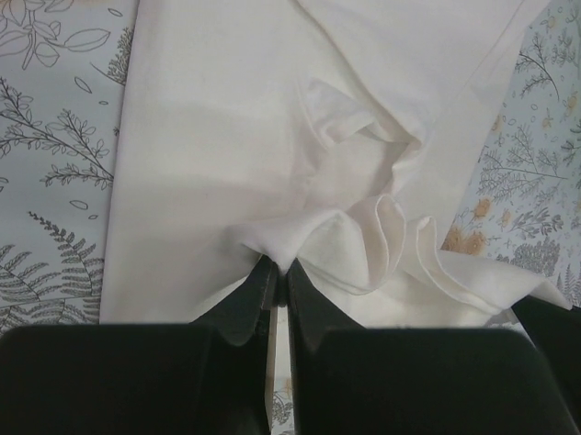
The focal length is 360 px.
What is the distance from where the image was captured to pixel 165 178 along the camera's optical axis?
20.0cm

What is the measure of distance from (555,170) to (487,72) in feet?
0.556

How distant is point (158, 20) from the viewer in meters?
0.175

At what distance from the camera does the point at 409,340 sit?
0.110 feet

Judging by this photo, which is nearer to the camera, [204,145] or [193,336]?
[193,336]

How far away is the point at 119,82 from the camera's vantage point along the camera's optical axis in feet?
0.577

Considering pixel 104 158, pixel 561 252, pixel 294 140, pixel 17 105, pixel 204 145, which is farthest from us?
pixel 561 252

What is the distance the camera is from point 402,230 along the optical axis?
0.181 metres

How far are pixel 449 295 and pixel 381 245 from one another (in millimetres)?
60

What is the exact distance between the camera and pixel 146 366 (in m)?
0.032

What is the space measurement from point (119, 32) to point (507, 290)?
246mm

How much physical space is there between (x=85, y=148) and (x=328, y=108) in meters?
0.144

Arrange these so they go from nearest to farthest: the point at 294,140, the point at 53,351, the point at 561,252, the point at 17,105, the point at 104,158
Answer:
1. the point at 53,351
2. the point at 17,105
3. the point at 104,158
4. the point at 294,140
5. the point at 561,252

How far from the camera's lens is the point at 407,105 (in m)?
0.264

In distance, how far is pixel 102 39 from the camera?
0.167m

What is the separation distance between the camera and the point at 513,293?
0.676 feet

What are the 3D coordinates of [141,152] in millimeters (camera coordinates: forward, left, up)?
(190, 80, 34)

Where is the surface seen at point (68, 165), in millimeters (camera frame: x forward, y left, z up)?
(176, 110, 26)

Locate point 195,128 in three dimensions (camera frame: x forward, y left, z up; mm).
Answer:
(200, 53, 50)

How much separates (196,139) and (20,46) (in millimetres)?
86

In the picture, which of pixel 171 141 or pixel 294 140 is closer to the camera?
pixel 171 141

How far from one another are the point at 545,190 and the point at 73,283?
0.446m
